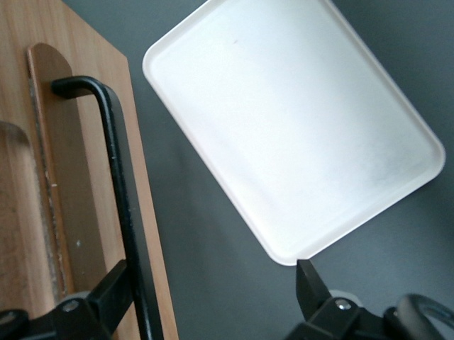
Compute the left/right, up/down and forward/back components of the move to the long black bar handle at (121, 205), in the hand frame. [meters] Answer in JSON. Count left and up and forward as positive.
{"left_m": 0.044, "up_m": 0.038, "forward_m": -0.015}
